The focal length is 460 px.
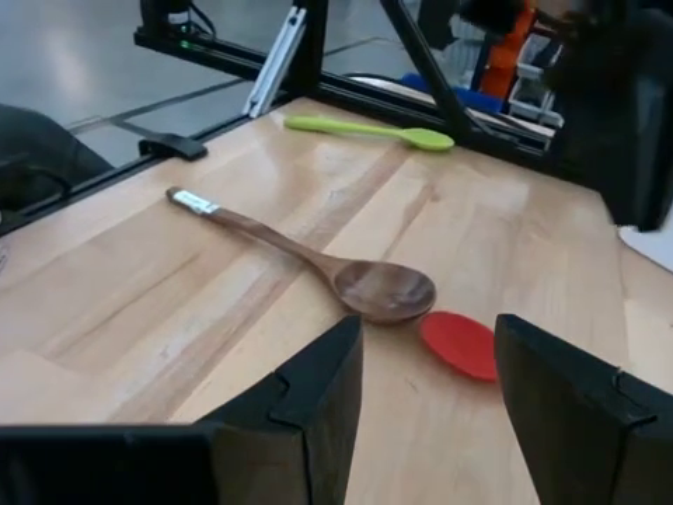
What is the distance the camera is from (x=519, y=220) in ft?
1.41

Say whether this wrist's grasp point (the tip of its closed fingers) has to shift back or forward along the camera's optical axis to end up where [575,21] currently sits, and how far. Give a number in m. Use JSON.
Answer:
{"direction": "forward", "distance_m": 0.072}

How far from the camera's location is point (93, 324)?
0.896 feet

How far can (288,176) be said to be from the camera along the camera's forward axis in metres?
0.45

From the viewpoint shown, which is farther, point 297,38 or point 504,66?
point 504,66

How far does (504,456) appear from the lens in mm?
228

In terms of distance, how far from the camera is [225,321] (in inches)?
11.22

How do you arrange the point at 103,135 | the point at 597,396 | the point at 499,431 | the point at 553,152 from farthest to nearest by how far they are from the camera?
1. the point at 103,135
2. the point at 553,152
3. the point at 499,431
4. the point at 597,396

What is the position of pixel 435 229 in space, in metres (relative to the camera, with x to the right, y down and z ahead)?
(0.089, -0.021, 0.397)

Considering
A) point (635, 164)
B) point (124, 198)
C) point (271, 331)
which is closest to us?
point (635, 164)

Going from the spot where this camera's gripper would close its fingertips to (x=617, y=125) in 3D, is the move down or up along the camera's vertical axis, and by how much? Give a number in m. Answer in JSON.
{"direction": "up", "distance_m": 0.072}

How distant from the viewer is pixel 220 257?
33.4 cm

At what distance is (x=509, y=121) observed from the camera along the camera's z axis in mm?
646

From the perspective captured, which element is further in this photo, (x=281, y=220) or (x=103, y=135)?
(x=103, y=135)

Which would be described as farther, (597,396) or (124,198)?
(124,198)

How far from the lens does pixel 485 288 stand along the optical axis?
0.34 metres

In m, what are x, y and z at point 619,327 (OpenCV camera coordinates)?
(0.212, 0.057, 0.318)

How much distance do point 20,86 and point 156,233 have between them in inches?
99.83

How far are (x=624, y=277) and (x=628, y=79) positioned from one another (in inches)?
10.23

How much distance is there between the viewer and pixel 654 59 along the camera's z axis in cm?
16.1

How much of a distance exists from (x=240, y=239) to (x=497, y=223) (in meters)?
0.24

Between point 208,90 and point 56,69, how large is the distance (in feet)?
2.51

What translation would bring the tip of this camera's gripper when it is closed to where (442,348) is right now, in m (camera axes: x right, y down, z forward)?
(0.042, 0.039, 0.162)

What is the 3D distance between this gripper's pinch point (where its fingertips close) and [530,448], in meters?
0.03

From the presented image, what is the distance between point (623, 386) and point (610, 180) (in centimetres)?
14.6

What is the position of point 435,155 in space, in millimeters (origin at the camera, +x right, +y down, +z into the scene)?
(119, -116, 533)

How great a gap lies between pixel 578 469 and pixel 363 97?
588 mm
